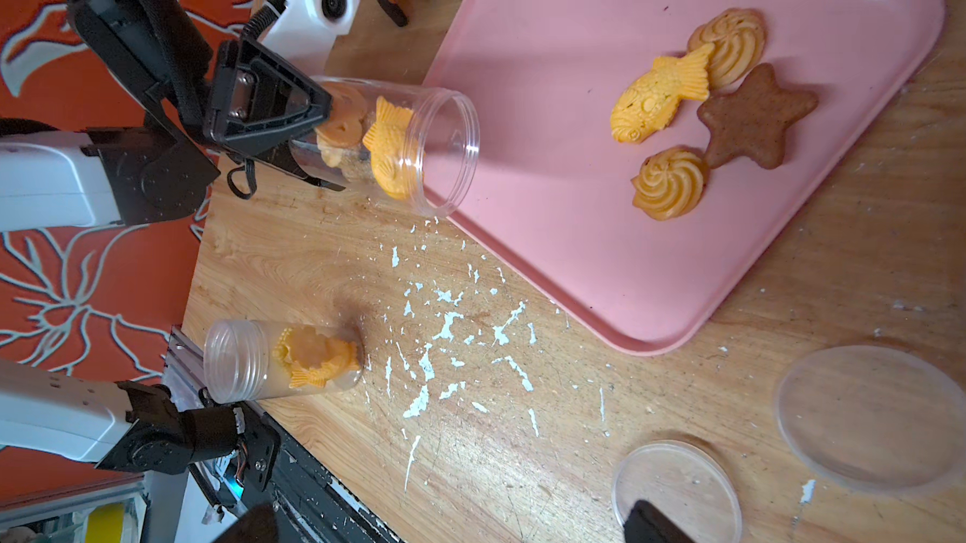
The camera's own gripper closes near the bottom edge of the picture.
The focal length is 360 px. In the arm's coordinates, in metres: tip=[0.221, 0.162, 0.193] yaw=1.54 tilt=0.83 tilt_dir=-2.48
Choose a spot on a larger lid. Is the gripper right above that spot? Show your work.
Larger lid: pixel (876, 417)
Going straight down, the gripper lands at: (607, 431)
Error right in the image ≈ 0.120 m
Error up in the image ≈ 0.019 m
Image right, in the arm's axes = (cos(yaw), sin(yaw)) = (cos(1.54), sin(1.54)) = (0.031, 1.000)
Image up, in the arm's axes = (-sin(yaw), cos(yaw)) = (-1.000, 0.031)
Move = error right · image right + error up · image up = 0.120 · (0.031, 1.000) + 0.019 · (-1.000, 0.031) = (-0.015, 0.121) m
Goal = tip + move = (0.221, 0.162) + (-0.015, 0.121) = (0.206, 0.283) m
Distance to move = √((-0.015)² + 0.121²) = 0.122 m
Lined up (within 0.02 m)? 0.122 ≥ 0.02, so no
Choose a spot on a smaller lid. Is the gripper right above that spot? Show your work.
Smaller lid: pixel (676, 494)
Going straight down, the gripper lands at: (607, 431)
Error right in the image ≈ 0.037 m
Error up in the image ≈ -0.030 m
Image right, in the arm's axes = (cos(yaw), sin(yaw)) = (cos(1.54), sin(1.54)) = (0.031, 1.000)
Image up, in the arm's axes = (-sin(yaw), cos(yaw)) = (-1.000, 0.031)
Move = error right · image right + error up · image up = 0.037 · (0.031, 1.000) + (-0.030) · (-1.000, 0.031) = (0.031, 0.036) m
Goal = tip + move = (0.221, 0.162) + (0.031, 0.036) = (0.252, 0.198) m
Distance to move = √(0.031² + 0.036²) = 0.048 m
Lined up (within 0.02 m)? 0.048 ≥ 0.02, so no
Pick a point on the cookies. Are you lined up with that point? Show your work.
Cookies: pixel (390, 149)
Going straight down, the gripper lands at: (607, 431)
Error right in the image ≈ -0.100 m
Error up in the image ≈ 0.167 m
Image right, in the arm's axes = (cos(yaw), sin(yaw)) = (cos(1.54), sin(1.54)) = (0.031, 1.000)
Image up, in the arm's axes = (-sin(yaw), cos(yaw)) = (-1.000, 0.031)
Move = error right · image right + error up · image up = -0.100 · (0.031, 1.000) + 0.167 · (-1.000, 0.031) = (-0.170, -0.095) m
Goal = tip + move = (0.221, 0.162) + (-0.170, -0.095) = (0.051, 0.067) m
Distance to move = √((-0.170)² + (-0.095)²) = 0.195 m
Lined up (within 0.02 m)? 0.195 ≥ 0.02, so no
